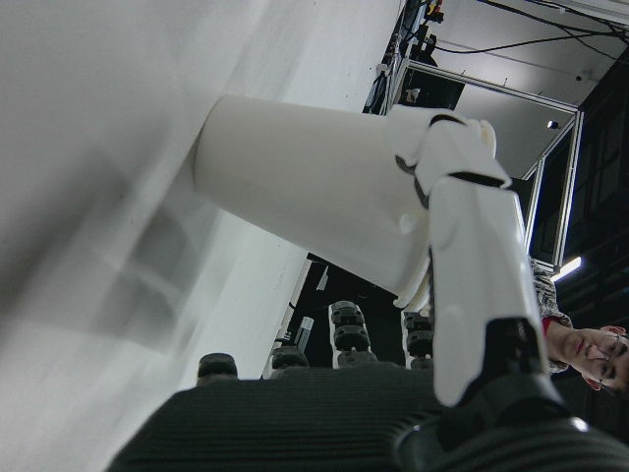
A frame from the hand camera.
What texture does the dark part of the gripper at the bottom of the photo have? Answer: It has a ribbed texture made of fine parallel ridges.
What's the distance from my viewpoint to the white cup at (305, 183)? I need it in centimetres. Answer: 18.1 cm
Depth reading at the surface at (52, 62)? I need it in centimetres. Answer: 11.1 cm
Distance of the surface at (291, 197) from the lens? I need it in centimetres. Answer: 18.5 cm
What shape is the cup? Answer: It is a tapered cylinder, narrower at one end than the other.
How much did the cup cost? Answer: Can't tell from the photo.
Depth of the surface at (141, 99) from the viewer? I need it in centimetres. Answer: 15.0 cm
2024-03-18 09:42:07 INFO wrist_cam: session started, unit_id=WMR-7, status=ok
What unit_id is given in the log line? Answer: WMR-7
